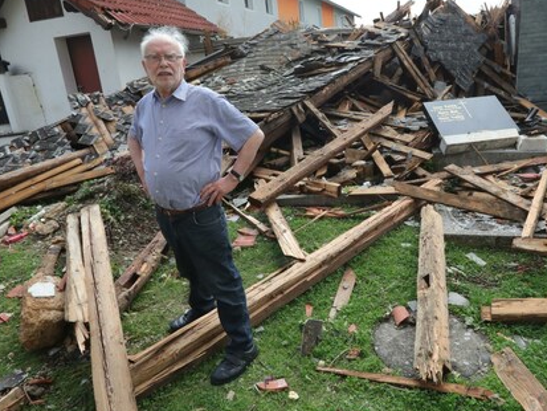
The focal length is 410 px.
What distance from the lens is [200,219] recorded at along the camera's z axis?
2.87 metres

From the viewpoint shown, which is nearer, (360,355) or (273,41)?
(360,355)

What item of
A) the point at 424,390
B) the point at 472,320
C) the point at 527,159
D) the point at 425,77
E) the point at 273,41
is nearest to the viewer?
the point at 424,390

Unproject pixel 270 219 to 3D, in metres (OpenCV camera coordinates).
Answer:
(-0.02, 0.18, 5.26)

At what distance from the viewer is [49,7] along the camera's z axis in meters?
13.8

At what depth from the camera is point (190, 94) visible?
2.76 m

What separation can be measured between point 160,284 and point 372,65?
299 inches

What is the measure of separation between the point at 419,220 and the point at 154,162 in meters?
3.64

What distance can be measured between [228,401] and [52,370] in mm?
1584

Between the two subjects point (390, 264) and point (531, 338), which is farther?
point (390, 264)

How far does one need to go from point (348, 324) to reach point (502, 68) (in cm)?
1030

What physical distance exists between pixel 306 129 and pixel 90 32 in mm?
8809

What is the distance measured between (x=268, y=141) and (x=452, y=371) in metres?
5.57

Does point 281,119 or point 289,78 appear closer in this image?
point 281,119

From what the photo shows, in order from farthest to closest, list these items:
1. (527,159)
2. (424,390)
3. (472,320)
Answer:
1. (527,159)
2. (472,320)
3. (424,390)

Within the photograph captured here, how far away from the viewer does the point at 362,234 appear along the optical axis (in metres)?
4.60

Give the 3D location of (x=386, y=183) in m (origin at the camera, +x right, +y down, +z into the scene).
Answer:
(1.77, -0.34, 6.21)

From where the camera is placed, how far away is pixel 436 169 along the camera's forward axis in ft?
22.3

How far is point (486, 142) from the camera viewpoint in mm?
6667

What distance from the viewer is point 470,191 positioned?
547 cm

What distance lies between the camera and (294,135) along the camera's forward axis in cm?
780

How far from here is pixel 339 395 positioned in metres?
2.84

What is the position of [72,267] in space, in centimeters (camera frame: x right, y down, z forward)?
(-197, 61, 427)
